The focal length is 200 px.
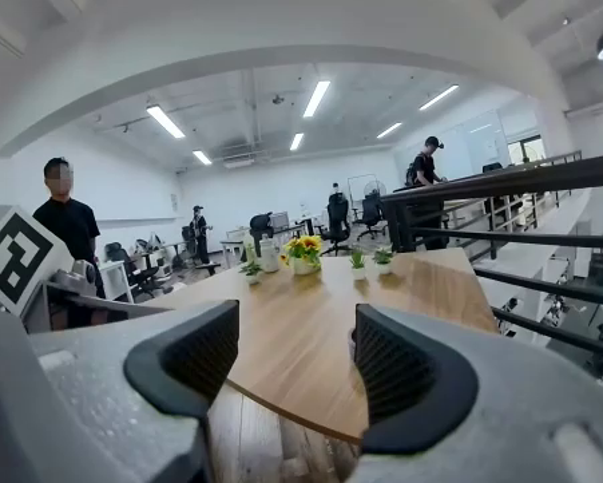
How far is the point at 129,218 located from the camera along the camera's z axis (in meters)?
3.627

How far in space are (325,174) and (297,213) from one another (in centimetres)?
137.4

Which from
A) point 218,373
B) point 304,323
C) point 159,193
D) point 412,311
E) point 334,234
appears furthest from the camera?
point 159,193

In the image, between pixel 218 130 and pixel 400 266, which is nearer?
pixel 400 266

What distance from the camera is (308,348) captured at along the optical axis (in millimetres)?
420

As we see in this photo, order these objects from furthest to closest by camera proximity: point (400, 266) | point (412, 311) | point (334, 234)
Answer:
1. point (334, 234)
2. point (400, 266)
3. point (412, 311)

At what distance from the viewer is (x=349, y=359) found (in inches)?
14.32

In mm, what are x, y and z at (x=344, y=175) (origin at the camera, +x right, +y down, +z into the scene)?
(1242, -1861, 5535)

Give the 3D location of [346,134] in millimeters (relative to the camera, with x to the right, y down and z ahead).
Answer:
(1353, -3089, 5302)

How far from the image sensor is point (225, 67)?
3.534 ft

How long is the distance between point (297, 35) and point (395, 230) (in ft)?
5.130

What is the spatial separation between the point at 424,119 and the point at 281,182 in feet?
14.887

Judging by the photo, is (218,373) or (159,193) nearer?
(218,373)

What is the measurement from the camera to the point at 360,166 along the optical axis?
216.54 inches

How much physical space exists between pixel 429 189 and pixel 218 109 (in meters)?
4.234

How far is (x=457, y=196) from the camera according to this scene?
75.5 cm

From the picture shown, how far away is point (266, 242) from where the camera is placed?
3.303 feet

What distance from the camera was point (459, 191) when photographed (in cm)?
73.8

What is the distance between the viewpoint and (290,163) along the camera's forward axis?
17.678ft

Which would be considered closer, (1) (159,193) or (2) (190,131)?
(2) (190,131)

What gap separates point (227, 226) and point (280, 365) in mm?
5524

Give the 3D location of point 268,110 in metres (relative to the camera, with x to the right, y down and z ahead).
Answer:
(-0.774, -2.976, 3.991)

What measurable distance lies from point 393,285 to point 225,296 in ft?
2.038
